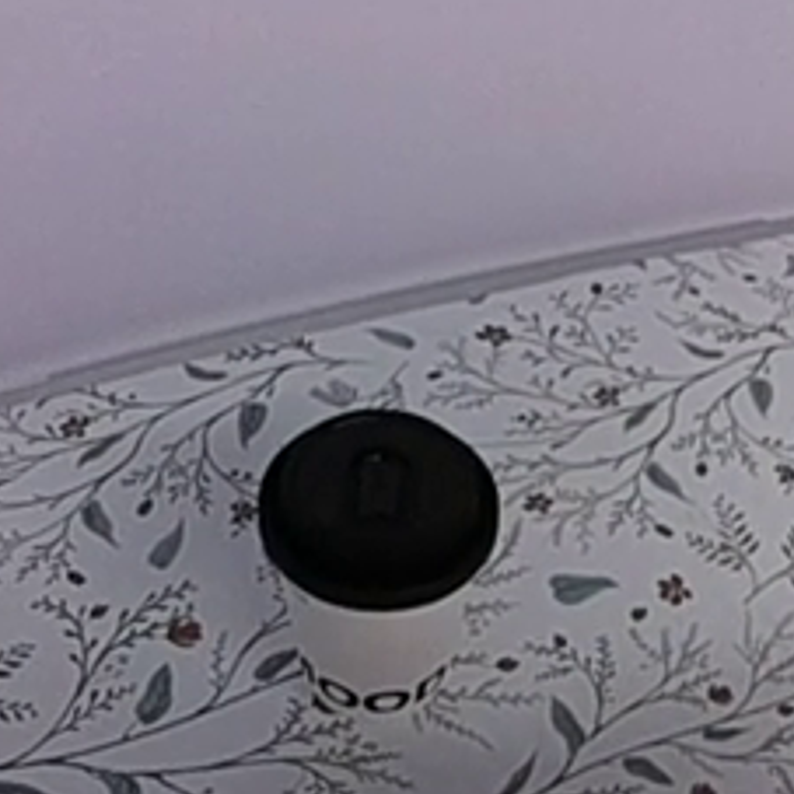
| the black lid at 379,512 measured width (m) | 0.09 |
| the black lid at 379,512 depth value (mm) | 421 |
